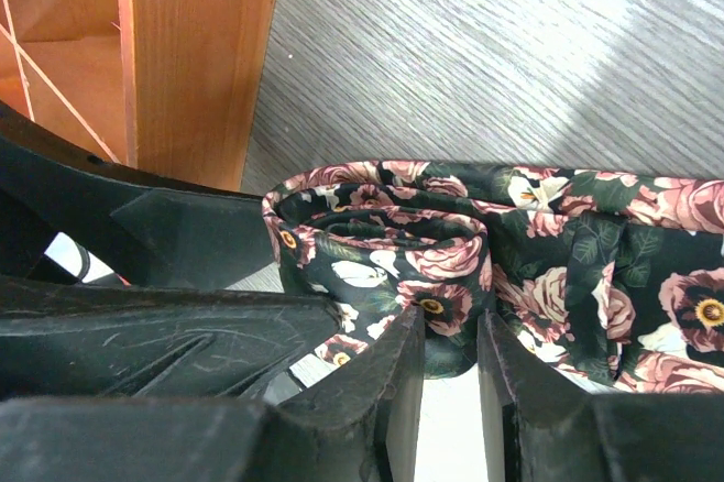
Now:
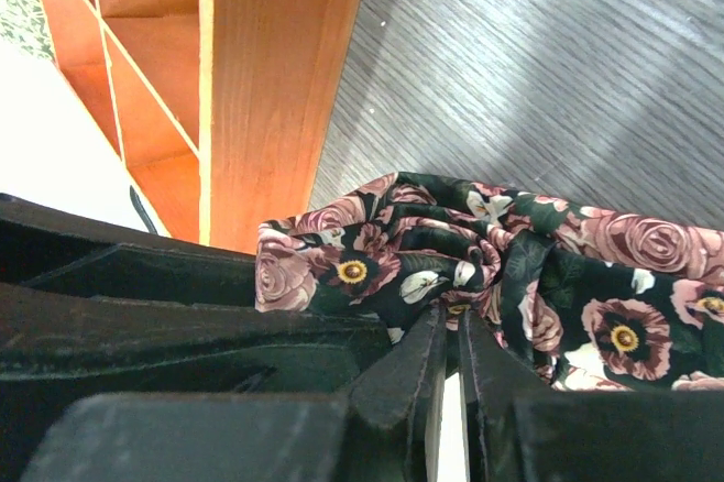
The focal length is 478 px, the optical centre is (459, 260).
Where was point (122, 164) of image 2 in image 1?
hidden
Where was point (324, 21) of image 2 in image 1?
[236, 53]
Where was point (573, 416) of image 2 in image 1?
on the gripper
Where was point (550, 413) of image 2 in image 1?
on the gripper
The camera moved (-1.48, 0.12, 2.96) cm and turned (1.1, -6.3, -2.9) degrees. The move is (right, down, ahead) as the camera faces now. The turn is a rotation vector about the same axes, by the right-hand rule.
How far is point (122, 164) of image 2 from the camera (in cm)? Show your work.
Match in image 1: hidden, so can't triangulate
Depth: about 24.7 cm
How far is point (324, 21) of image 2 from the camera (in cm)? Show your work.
Match in image 1: (236, 53)
Lens distortion: small
With the camera's turn undone = (236, 53) rotated by (-1.1, 6.3, 2.9) degrees = (308, 63)
Parallax in y = 63 - 21 = 42 px
Pixels from centre = 63 - 260 = -197 px
Depth = (focal length * move down - pixels from centre * move ahead) / parallax = (478 * 0.12 - (-197) * 2.96) / 42 = (57.36 - (-583.12)) / 42 = 640.48 / 42 = 15.2 cm
